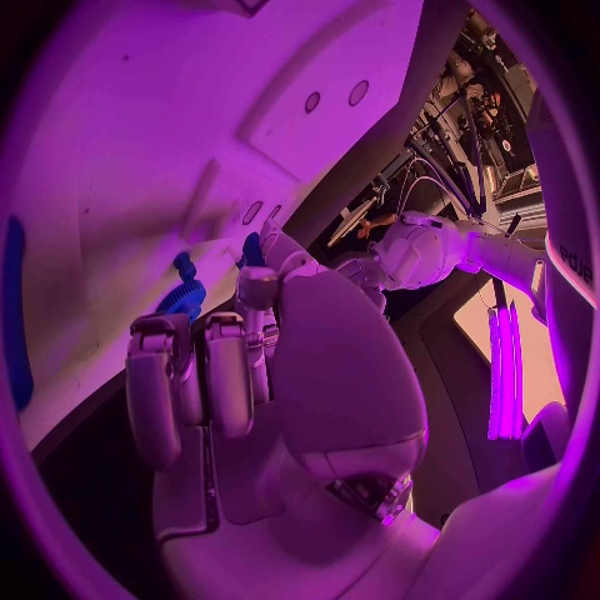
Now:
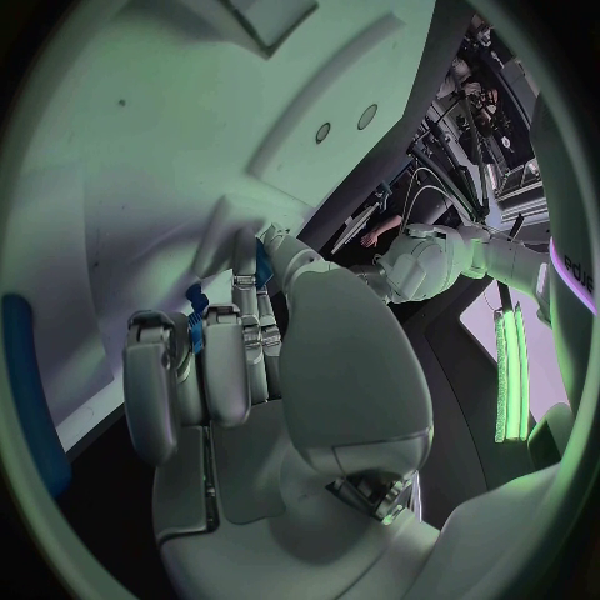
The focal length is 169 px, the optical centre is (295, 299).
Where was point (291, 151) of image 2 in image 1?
[280, 117]
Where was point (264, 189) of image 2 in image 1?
[254, 157]
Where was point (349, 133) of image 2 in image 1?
[340, 107]
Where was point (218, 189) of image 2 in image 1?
[207, 152]
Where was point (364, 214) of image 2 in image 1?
[361, 208]
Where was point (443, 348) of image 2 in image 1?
[437, 345]
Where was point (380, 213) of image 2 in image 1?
[377, 207]
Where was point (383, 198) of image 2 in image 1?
[380, 192]
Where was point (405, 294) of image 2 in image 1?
[399, 278]
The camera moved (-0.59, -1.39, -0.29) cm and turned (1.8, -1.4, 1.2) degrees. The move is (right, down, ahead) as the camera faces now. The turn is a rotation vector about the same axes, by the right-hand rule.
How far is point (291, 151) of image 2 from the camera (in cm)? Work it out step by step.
Match in image 1: (280, 117)
Lens distortion: too large to triangulate
Depth by eye ≈ 7.8 cm
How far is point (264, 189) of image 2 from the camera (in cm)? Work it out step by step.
Match in image 1: (254, 157)
Lens distortion: too large to triangulate
Depth by eye ≈ 10.1 cm
